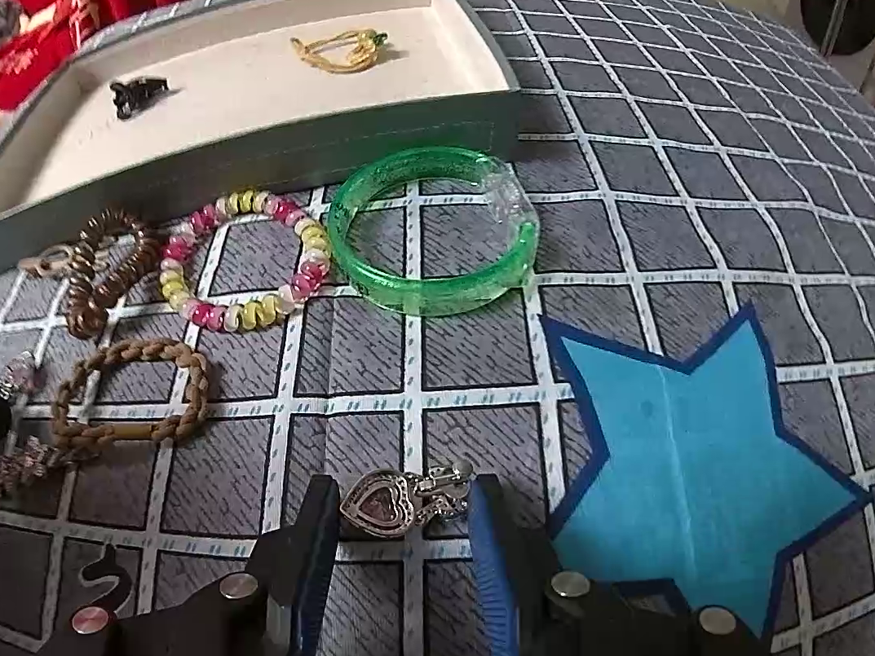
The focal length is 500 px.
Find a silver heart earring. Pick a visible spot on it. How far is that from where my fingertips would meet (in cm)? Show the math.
Where the fingertips would meet: at (404, 504), depth ≈ 12.9 cm
Silver heart earring: at (386, 503), depth ≈ 13.2 cm
Forward = object depth - fingertip depth = 13.2 - 12.9 = 0.3 cm
Right of the fingertips ≈ -0.5 cm
Down from the fingertips ≈ 0.0 cm
Distance = √(forward² + right² + down²) = √(0.3² + (-0.5)² + 0.0²) = 0.6 cm
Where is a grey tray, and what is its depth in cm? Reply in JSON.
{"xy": [219, 169], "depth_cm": 17.9}
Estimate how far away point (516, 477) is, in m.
0.133
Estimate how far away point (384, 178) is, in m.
0.187
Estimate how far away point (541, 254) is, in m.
0.169
